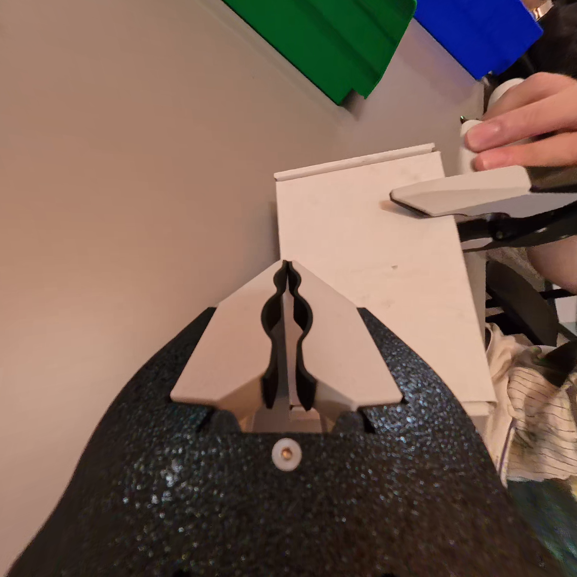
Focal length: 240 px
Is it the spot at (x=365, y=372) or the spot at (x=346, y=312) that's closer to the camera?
The spot at (x=365, y=372) sits closer.
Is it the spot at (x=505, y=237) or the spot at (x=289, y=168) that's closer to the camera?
The spot at (x=505, y=237) sits closer.
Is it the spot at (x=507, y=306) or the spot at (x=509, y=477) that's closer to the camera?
The spot at (x=509, y=477) sits closer.
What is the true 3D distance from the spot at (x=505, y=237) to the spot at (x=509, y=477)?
Straight line: 0.338 m.
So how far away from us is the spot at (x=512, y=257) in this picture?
Depth: 1.220 m.
